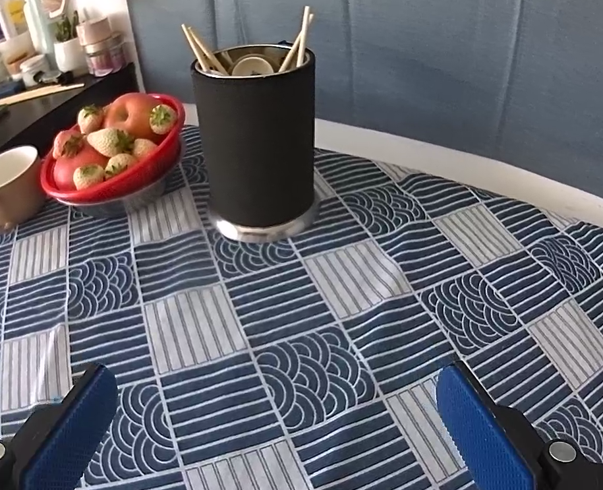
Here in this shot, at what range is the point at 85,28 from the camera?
0.528m

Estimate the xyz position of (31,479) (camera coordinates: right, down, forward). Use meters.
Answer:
(-0.052, 0.046, 0.057)

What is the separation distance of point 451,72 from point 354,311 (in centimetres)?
31.3

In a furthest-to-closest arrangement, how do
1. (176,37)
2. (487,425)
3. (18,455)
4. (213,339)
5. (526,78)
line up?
(176,37) → (526,78) → (213,339) → (487,425) → (18,455)

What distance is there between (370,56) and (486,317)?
1.103ft

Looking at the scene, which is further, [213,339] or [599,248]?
[599,248]

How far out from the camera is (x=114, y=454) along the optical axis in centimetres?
23.1

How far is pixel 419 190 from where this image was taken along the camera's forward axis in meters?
0.435

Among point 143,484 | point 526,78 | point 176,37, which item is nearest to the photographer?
point 143,484

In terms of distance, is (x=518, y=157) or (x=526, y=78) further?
(x=518, y=157)

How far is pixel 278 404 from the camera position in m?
0.266

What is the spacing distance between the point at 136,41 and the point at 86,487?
0.651m

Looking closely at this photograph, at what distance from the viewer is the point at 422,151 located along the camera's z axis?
19.99 inches

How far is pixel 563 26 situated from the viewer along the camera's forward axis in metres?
0.329

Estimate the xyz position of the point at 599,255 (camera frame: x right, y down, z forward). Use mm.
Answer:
(334, 9, 363)

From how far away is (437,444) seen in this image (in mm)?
241

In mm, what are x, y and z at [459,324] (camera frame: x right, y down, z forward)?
(131, 64, 313)

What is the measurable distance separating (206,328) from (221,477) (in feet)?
0.403

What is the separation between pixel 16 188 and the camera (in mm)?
370

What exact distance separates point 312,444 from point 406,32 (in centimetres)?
43.6

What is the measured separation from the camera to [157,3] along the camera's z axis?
52.3 centimetres

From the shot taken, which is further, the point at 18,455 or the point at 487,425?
the point at 487,425

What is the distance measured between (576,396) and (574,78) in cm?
34.0
